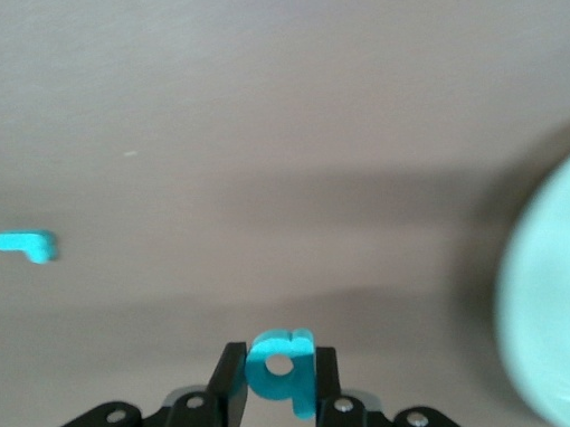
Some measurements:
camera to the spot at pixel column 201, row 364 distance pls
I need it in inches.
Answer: About 9.9 inches
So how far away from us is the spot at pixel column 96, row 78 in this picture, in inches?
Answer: About 8.5 inches
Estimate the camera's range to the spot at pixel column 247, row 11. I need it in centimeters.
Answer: About 20.7 centimeters
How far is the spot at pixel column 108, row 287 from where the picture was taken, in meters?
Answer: About 0.241 meters
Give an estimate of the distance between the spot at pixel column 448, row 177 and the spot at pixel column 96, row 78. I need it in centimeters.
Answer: About 18.4 centimeters
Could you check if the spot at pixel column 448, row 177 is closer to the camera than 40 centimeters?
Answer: Yep
